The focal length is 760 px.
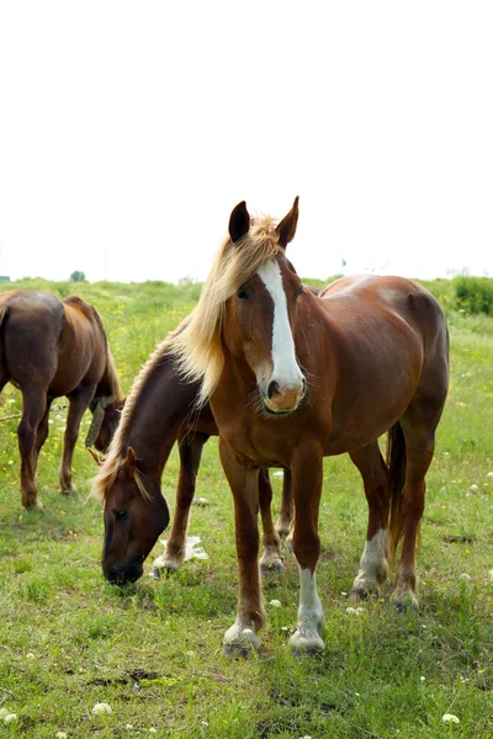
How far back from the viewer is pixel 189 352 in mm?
3852

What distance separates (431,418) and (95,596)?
2515mm

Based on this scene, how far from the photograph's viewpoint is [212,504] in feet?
23.6

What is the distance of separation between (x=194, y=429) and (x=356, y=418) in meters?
1.53

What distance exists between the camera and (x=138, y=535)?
16.0 ft

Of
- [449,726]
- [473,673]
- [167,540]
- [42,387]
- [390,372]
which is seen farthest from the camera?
[42,387]

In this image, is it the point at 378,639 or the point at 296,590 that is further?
the point at 296,590

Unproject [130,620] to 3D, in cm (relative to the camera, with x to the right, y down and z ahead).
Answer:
(-68, 146, 441)

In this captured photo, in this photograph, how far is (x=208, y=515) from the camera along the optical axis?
6793 mm

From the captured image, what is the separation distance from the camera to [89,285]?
2405 cm

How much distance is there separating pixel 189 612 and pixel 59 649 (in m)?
0.88

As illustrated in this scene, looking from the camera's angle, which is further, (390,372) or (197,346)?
(390,372)

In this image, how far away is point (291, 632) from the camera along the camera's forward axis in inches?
168

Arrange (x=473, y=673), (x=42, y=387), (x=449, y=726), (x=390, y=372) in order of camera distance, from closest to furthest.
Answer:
(x=449, y=726) → (x=473, y=673) → (x=390, y=372) → (x=42, y=387)

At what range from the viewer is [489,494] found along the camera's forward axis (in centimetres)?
720

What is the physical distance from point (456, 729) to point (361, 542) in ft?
9.25

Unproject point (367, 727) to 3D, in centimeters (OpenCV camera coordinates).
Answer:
(52, 152, 322)

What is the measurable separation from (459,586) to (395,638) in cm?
108

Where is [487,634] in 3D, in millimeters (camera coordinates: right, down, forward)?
(1319, 1454, 4152)

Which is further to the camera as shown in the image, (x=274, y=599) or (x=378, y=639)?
(x=274, y=599)

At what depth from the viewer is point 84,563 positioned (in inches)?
216

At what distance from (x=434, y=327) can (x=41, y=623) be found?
10.5 feet

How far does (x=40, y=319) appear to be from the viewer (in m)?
7.13
